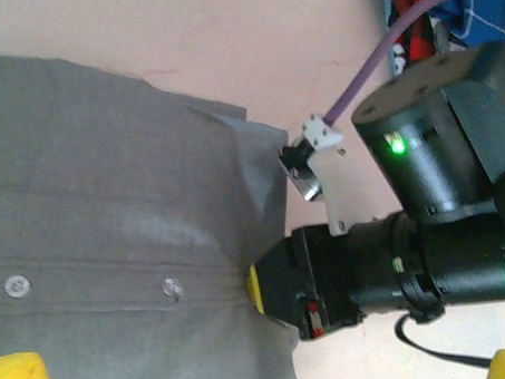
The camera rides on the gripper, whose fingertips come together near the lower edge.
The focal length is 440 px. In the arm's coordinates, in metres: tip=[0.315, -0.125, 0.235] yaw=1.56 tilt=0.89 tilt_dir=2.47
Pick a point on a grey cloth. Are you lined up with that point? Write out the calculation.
Grey cloth: pixel (130, 200)
Where the gripper would land if lowered straight down: (53, 334)
Gap right in the picture ≈ 0.043 m
Gap up in the picture ≈ 0.087 m
Picture right, in the arm's axes = (cos(yaw), sin(yaw)) = (cos(1.56), sin(1.56)) = (0.011, 1.000)
Picture up, in the arm's axes = (-sin(yaw), cos(yaw)) = (-1.000, 0.011)
Move = gap right × picture right + gap up × picture up = 0.043 × (0.011, 1.000) + 0.087 × (-1.000, 0.011) = (-0.087, 0.044) m
Goal = tip + move = (0.315, -0.125) + (-0.087, 0.044) = (0.228, -0.081) m
Length of the move = √((-0.087)² + 0.044²) = 0.097 m
Lined up (within 0.02 m)? 0.097 ≥ 0.02, so no
